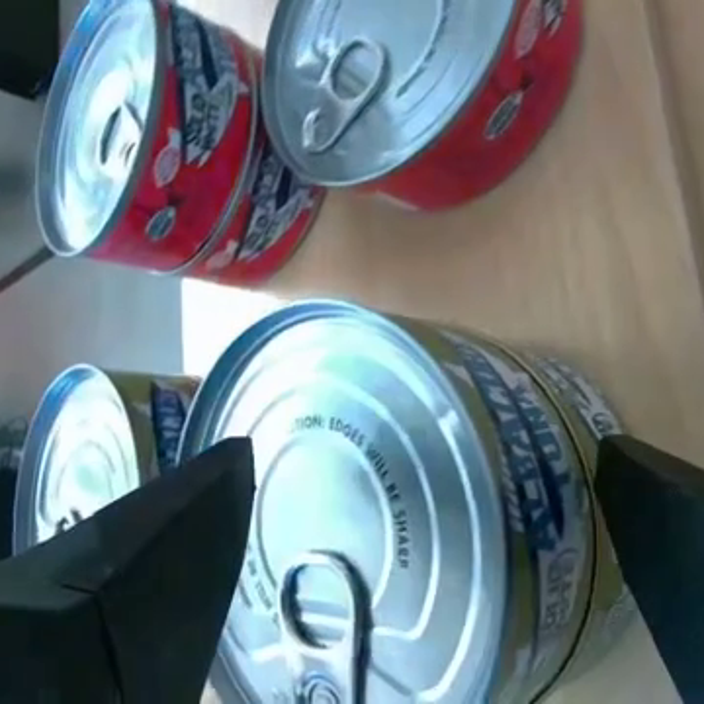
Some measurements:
What's the fingertip-to-target distance if the target is the like can at (x=67, y=470) (centimetres)?
Answer: 12.1
